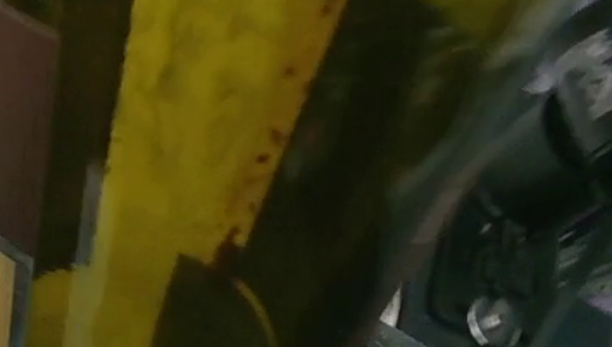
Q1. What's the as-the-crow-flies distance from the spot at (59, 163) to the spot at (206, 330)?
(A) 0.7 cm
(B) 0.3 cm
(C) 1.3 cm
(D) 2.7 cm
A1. D

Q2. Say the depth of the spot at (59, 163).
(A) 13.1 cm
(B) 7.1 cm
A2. B

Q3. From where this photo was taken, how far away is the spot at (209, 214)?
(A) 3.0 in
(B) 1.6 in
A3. A

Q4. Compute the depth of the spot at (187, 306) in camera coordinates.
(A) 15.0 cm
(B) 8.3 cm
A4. B

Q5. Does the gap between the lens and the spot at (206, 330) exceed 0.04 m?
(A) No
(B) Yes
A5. B

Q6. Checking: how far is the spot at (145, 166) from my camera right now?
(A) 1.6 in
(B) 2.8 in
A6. B

